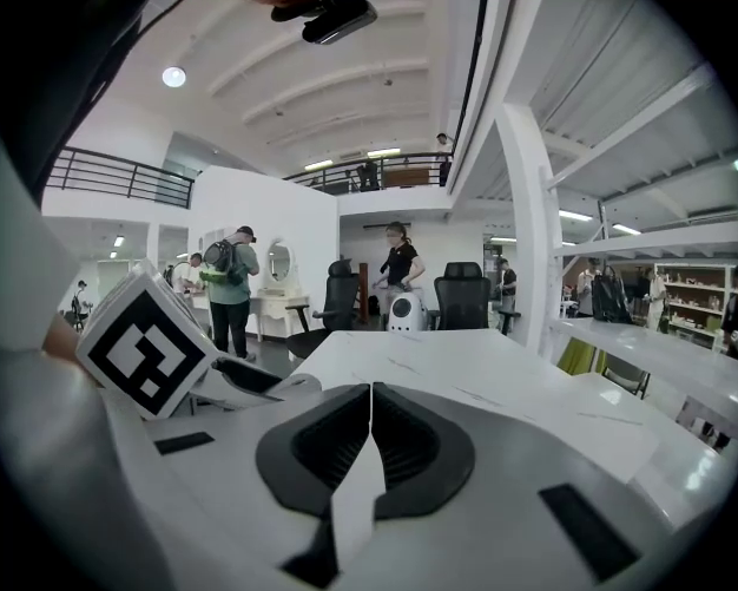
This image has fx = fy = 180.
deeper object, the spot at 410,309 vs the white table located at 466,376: spot at 410,309
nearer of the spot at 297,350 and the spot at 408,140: spot at 297,350
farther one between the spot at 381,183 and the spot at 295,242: spot at 381,183
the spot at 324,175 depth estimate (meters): 3.7
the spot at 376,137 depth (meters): 4.9
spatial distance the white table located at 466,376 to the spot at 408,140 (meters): 7.3
